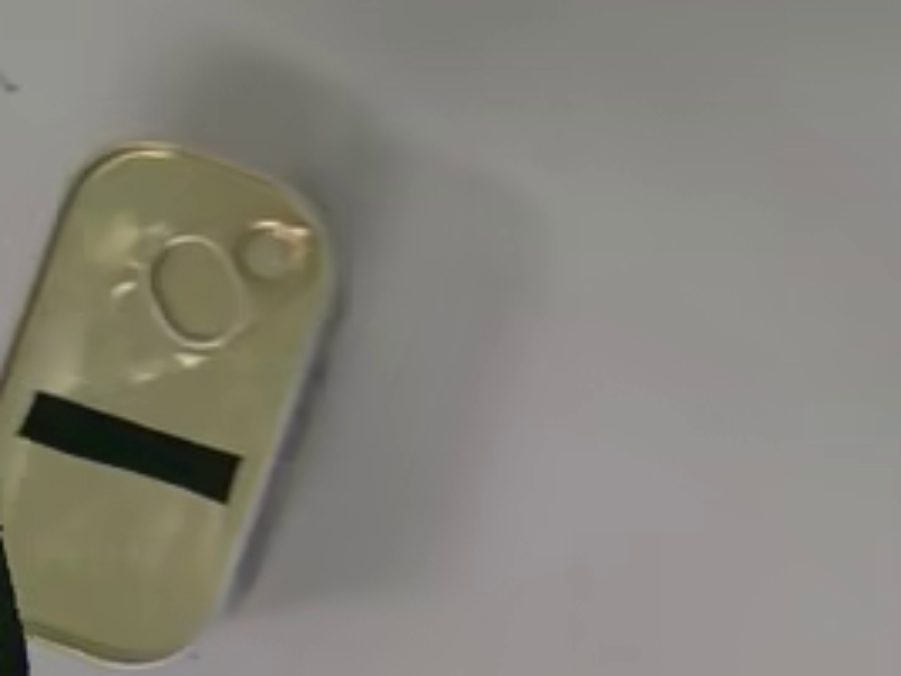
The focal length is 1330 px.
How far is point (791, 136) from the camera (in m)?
0.320
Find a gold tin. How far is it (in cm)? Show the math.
Position in the image: (176, 324)
Edges: (62, 643), (233, 165)
Size in the image = sqrt((233 - 62)**2 + (643 - 165)**2) = 508 px
Physical size ~ 10.1 cm
Distance = focal length * physical size / size in the image = 1330 * 10.1 / 508 = 26.4 cm
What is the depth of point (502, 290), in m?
0.315
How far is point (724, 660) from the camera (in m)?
0.318
